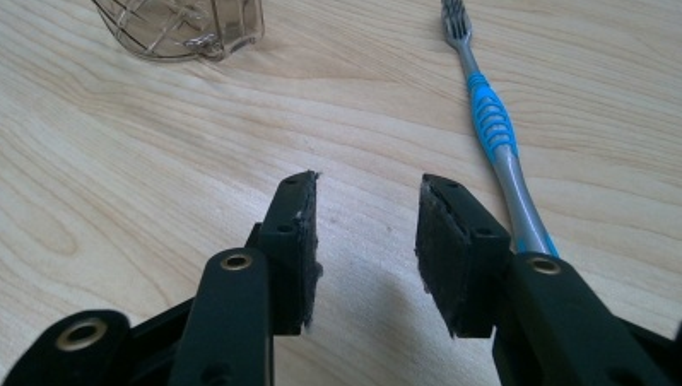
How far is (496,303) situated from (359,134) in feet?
0.319

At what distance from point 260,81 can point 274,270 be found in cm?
12.1

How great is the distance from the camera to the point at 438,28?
19.8 centimetres

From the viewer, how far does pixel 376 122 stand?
161 millimetres

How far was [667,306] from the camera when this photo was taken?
12.2 centimetres

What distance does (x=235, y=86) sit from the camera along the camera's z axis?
0.560 ft

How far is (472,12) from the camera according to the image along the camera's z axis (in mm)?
207

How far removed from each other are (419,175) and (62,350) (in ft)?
0.399

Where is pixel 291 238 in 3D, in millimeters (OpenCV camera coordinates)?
(-10, 9, 75)

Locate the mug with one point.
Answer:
[182, 21]

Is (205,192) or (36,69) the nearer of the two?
(205,192)

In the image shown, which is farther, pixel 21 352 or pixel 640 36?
pixel 640 36

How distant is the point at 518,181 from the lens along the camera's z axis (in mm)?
137

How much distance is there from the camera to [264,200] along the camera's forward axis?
0.454 ft

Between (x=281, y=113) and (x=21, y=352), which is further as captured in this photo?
(x=281, y=113)

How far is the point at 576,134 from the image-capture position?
161 millimetres

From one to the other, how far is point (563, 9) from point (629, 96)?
0.071m

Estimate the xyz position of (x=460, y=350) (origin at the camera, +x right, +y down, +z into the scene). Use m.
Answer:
(0.036, 0.048, 0.112)

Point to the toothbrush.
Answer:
(496, 135)
